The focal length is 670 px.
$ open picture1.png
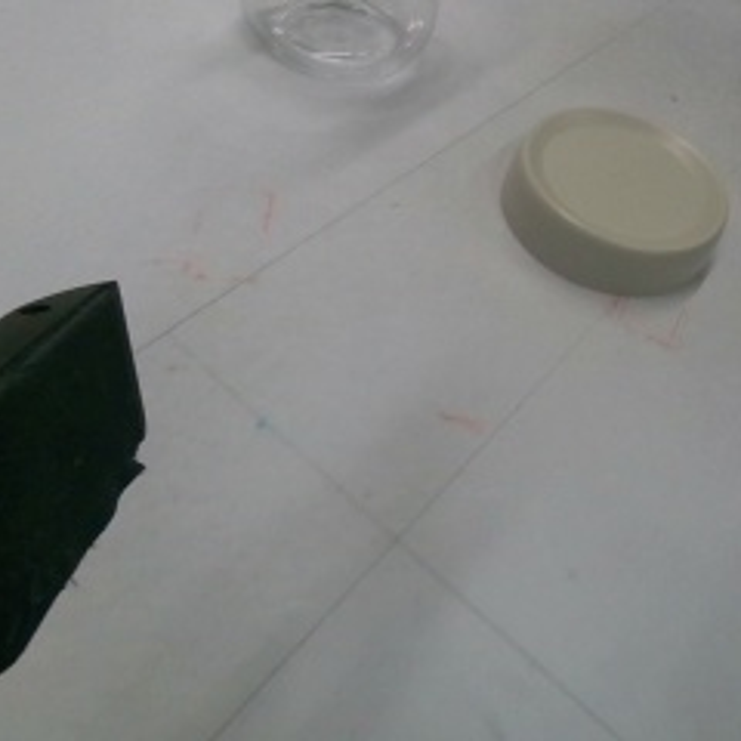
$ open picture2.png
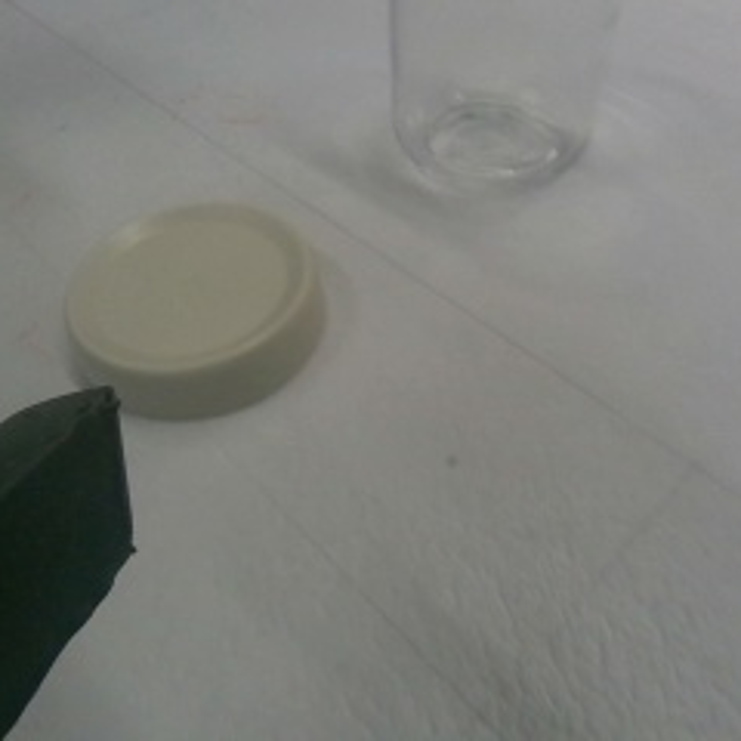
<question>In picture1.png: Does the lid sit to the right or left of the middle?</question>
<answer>Right.</answer>
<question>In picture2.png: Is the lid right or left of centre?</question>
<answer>Left.</answer>
